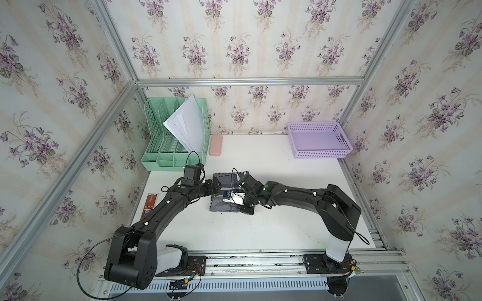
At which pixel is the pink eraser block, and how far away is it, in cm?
(216, 144), 119.1 cm
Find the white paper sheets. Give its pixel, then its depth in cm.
(186, 123), 96.6 cm
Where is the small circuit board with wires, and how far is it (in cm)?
(177, 283), 72.1 cm
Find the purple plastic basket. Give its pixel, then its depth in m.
(325, 139), 1.198 m
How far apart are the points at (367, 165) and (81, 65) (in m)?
1.38
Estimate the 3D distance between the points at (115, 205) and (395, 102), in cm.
133.9
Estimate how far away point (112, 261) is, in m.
0.41
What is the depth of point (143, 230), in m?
0.44
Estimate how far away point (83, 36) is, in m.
0.66
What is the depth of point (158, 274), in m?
0.72
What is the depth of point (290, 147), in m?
1.16
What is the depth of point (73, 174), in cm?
58.3
